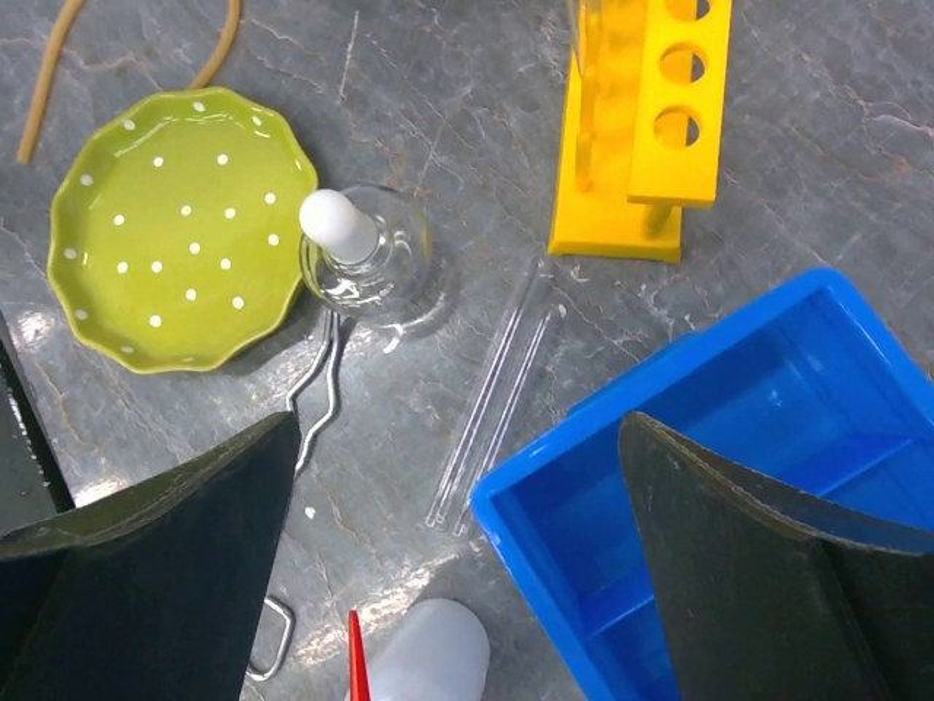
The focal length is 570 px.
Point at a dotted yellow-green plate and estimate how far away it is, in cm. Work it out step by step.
Pixel: (172, 254)
Edges: (154, 372), (201, 91)
Size in pixels = sqrt((201 - 154)^2 + (372 - 91)^2) = 285 px
Actual size: about 19.1 cm
Depth = focal length * actual size / size in pixels = 570 * 19.1 / 285 = 38.2 cm
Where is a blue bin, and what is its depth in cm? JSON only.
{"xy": [799, 387], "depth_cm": 32.2}
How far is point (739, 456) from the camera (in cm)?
32.4
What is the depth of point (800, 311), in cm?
28.0
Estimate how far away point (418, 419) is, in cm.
35.9
